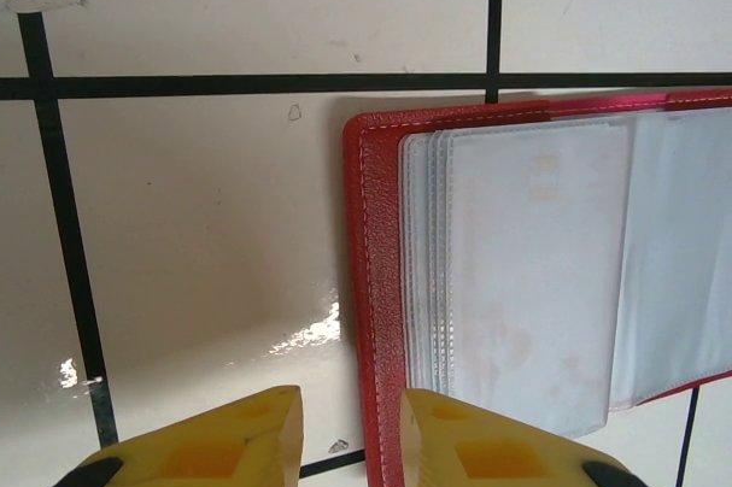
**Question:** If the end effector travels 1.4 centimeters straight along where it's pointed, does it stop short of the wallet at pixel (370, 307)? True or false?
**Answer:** true

